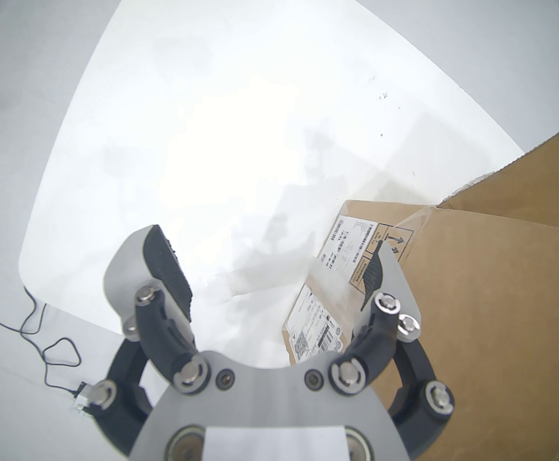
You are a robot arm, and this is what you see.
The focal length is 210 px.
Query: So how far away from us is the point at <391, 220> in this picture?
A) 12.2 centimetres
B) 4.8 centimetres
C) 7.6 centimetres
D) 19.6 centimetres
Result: D
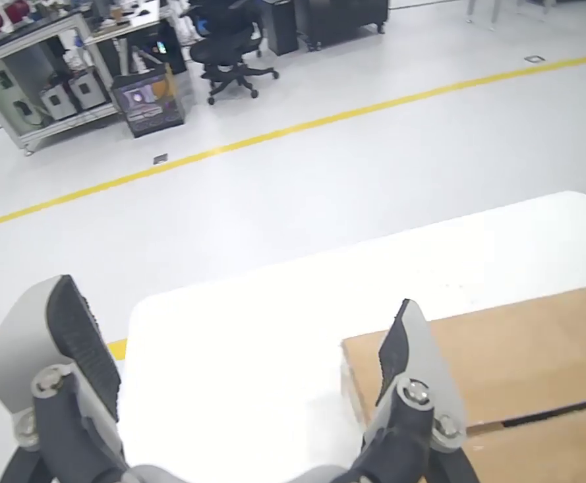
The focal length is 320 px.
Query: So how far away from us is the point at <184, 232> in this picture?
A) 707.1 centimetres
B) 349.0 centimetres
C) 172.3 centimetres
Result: C
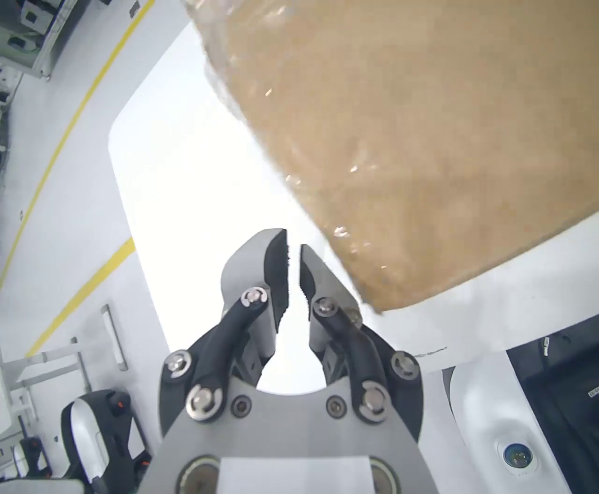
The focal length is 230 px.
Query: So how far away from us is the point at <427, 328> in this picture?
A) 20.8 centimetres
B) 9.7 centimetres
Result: A
